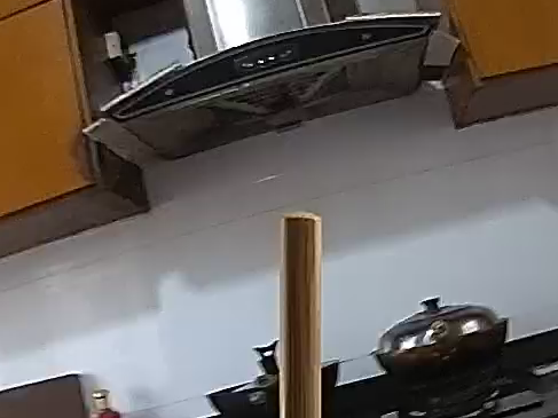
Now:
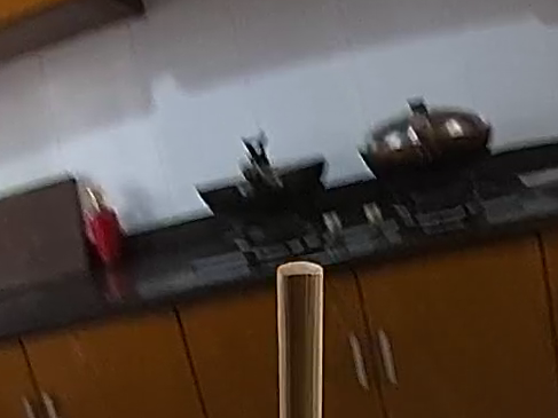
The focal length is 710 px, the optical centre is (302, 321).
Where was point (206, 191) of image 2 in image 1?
[217, 397]
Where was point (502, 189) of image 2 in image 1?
[520, 384]
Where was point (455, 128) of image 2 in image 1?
[471, 327]
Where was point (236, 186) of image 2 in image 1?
[247, 392]
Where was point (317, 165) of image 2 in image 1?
[331, 370]
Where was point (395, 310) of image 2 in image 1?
out of view
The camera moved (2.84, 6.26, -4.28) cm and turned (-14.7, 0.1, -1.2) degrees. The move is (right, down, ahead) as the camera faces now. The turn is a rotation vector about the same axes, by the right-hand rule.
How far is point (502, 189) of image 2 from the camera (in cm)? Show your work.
Same point in image 1: (520, 384)
Lens distortion: too large to triangulate
Depth by eye ~ 166.0 cm
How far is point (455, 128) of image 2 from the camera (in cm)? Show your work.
Same point in image 1: (471, 327)
Lens distortion: too large to triangulate
Depth by eye ~ 149.8 cm
